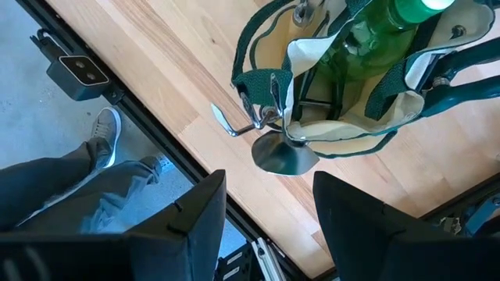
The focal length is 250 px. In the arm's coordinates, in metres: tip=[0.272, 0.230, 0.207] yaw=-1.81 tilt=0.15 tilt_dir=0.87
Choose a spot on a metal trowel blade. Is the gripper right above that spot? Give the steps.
Metal trowel blade: pixel (285, 152)
Spot straight below the gripper: (278, 135)
Error right in the picture ≈ 0.006 m
Error up in the picture ≈ -0.010 m
Picture right, in the arm's axes = (cos(yaw), sin(yaw)) = (cos(-1.81), sin(-1.81)) = (-0.237, -0.972)
Picture up, in the arm's axes = (-sin(yaw), cos(yaw)) = (0.972, -0.237)
Move = error right × picture right + error up × picture up = 0.006 × (-0.237, -0.972) + (-0.010) × (0.972, -0.237) = (-0.011, -0.003) m
New position = tip + move = (0.272, 0.230) + (-0.011, -0.003) = (0.261, 0.227) m
Length of the move = √((-0.011)² + (-0.003)²) = 0.011 m
Lined up (within 0.02 m)? 0.011 < 0.02, so yes
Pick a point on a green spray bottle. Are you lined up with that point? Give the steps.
Green spray bottle: pixel (367, 47)
Spot straight below the gripper: (278, 135)
Error right in the picture ≈ 0.069 m
Error up in the picture ≈ 0.062 m
Picture right, in the arm's axes = (cos(yaw), sin(yaw)) = (cos(-1.81), sin(-1.81)) = (-0.237, -0.972)
Picture up, in the arm's axes = (-sin(yaw), cos(yaw)) = (0.972, -0.237)
Move = error right × picture right + error up × picture up = 0.069 × (-0.237, -0.972) + 0.062 × (0.972, -0.237) = (0.044, -0.082) m
New position = tip + move = (0.272, 0.230) + (0.044, -0.082) = (0.316, 0.148) m
Length of the move = √(0.044² + (-0.082)²) = 0.093 m
Lined up (within 0.02 m)? 0.093 ≥ 0.02, so no
